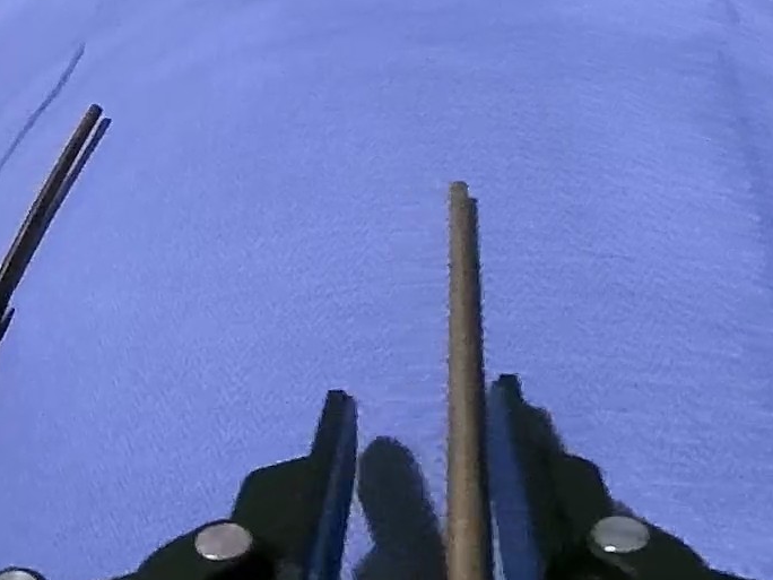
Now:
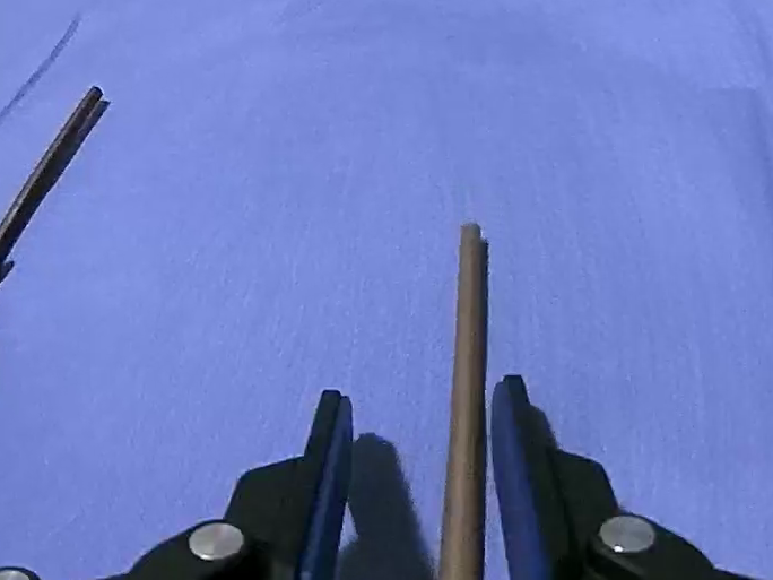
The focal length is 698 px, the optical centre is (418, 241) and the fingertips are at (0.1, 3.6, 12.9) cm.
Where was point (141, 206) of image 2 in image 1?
[144, 213]
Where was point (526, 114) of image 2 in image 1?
[504, 90]
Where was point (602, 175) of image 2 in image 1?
[580, 139]
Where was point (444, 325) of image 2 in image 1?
[440, 311]
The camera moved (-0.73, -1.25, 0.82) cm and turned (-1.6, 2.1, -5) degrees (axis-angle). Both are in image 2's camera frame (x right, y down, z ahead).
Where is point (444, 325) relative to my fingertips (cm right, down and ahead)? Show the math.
In image 1: (440, 311)
Lens distortion: small
With the camera's turn undone = (440, 311) rotated by (1.6, -2.1, 5) degrees = (409, 292)
Shift in x = 409 - 444 = -35 px
Pixels from centre = 409 - 418 = -9 px
Depth = (focal length * move right - pixels from centre * move ahead) / shift = (698 * (-0.73) - (-9) * 0.82) / (-35) = (-509.54 - (-7.38)) / (-35) = -502.16 / (-35) = 14.3 cm
Right of the camera = (x - centre x) * depth / focal length = (444 - 418) * 14.3 / 698 = 0.5 cm
Down from the camera = (y - centre y) * depth / focal length = (325 - 241) * 14.3 / 698 = 1.7 cm
Offset = (right, down, depth) - fingertips = (0.5, 1.7, 14.3) - (0.1, 3.6, 12.9) = (0.4, -1.9, 1.4) cm
Would closing now pinch that exact spot? no
